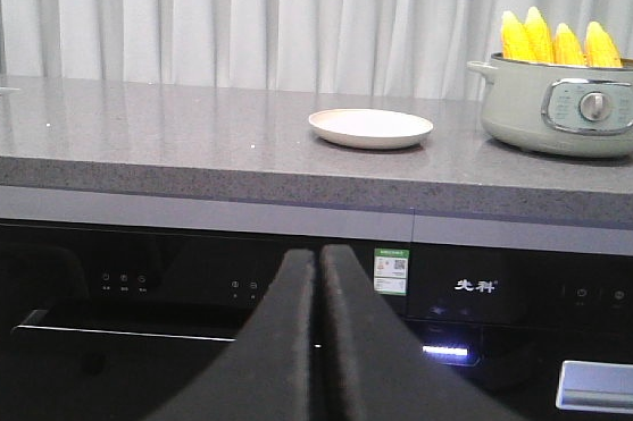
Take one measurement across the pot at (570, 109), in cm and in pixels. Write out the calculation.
Real size ~ 13.0 cm
Edge pixels: (569, 155), (572, 66)
Size in pixels = sqrt((572 - 569)**2 + (155 - 66)**2) = 89 px
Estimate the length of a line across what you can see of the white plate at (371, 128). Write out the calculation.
Real size ~ 18.8 cm
Edge pixels: (310, 125), (430, 132)
Size in pixels = sqrt((430 - 310)**2 + (132 - 125)**2) = 120 px
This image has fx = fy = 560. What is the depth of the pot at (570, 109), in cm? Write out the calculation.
Depth = focal length * real size / size in pixels = 560 * 13.0 / 89 = 81.8 cm
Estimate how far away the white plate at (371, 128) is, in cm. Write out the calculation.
Depth = focal length * real size / size in pixels = 560 * 18.8 / 120 = 87.7 cm
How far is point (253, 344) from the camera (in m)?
0.070
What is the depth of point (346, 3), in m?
1.303
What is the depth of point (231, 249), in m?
0.752
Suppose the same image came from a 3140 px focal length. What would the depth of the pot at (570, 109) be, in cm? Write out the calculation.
Depth = focal length * real size / size in pixels = 3140 * 13.0 / 89 = 458.7 cm
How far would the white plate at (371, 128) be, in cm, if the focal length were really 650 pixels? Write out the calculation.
Depth = focal length * real size / size in pixels = 650 * 18.8 / 120 = 101.8 cm
